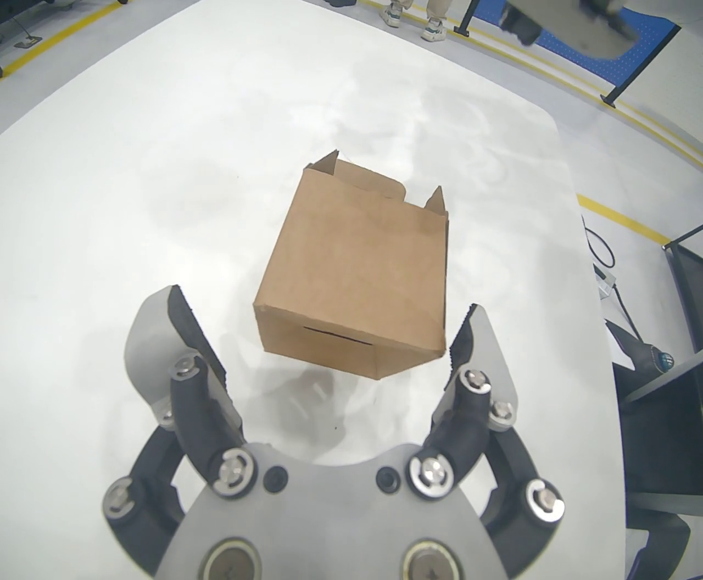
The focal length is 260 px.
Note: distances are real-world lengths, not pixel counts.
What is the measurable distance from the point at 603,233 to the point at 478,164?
1.525m

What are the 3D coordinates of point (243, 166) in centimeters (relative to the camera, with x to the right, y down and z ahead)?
(-8.2, -11.4, 23.1)

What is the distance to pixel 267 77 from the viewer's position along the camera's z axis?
0.293m

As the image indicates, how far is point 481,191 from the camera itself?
0.962 ft

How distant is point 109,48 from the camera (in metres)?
1.204

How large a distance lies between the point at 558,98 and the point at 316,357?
2970 millimetres

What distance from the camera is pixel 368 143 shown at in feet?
0.926

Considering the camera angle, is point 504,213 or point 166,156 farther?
point 504,213

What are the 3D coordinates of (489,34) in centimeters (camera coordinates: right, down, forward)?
(130.8, -221.1, 204.3)

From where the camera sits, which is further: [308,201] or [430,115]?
[430,115]

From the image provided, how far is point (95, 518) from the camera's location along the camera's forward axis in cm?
11.6

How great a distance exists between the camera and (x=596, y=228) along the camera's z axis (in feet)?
4.130

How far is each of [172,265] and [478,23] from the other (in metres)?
3.175

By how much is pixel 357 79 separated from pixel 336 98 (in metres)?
0.059

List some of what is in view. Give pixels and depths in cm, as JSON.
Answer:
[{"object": "carton", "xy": [358, 263], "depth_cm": 12.0}]

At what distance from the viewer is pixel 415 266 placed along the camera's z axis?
12.4 cm

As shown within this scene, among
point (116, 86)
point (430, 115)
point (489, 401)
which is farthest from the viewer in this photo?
point (430, 115)

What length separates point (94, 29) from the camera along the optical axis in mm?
1266
